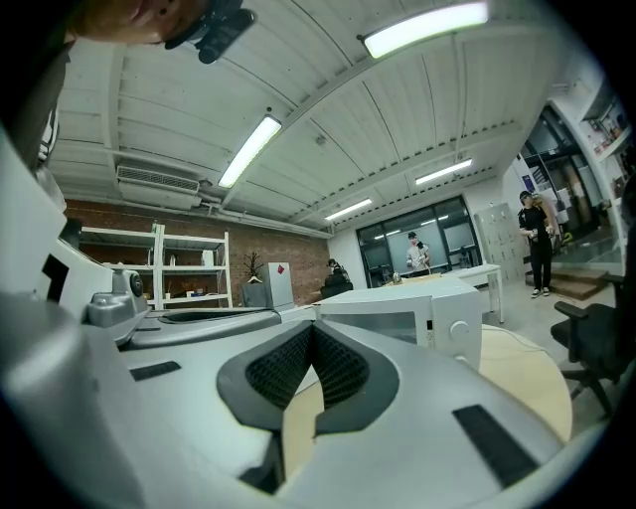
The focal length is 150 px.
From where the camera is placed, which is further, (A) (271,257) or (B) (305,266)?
(B) (305,266)

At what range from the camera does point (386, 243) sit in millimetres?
4568

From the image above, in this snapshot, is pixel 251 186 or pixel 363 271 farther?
pixel 363 271

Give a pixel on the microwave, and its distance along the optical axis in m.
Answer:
[418,320], 0.281 m

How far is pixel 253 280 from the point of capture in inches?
100.39

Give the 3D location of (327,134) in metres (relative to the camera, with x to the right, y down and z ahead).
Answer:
(0.163, -1.561, 1.725)

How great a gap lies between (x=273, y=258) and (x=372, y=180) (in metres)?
2.807

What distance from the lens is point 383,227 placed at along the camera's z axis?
4642 millimetres

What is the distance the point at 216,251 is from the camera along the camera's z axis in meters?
2.525

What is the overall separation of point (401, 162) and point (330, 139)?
1487 millimetres

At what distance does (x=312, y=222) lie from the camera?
4723 millimetres

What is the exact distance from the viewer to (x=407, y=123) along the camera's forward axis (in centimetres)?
152.6

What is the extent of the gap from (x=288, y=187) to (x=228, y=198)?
1150 mm

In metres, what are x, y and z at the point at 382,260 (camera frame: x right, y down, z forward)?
(2.166, 0.322, 4.638)

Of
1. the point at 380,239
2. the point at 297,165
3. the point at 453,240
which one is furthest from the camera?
the point at 380,239

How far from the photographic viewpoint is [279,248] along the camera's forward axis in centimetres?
383.2

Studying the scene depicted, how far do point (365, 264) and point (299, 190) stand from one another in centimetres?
328.3

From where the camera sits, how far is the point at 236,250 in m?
2.913
